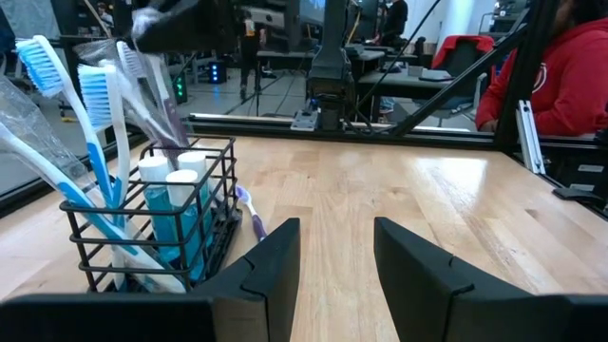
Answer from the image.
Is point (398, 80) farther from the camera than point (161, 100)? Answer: Yes.
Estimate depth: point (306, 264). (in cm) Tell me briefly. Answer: Maybe 29.7 cm.
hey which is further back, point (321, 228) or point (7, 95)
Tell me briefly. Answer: point (321, 228)
